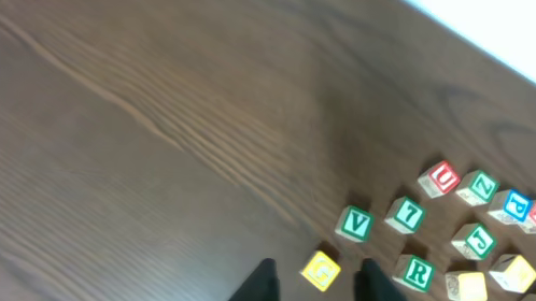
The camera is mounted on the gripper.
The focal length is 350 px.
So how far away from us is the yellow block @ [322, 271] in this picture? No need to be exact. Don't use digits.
Thirty-six centimetres.
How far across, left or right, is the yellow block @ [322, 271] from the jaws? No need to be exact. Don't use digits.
Right one centimetre.
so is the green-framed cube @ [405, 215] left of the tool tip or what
No.
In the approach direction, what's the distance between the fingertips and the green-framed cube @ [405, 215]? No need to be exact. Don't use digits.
Twenty-five centimetres.
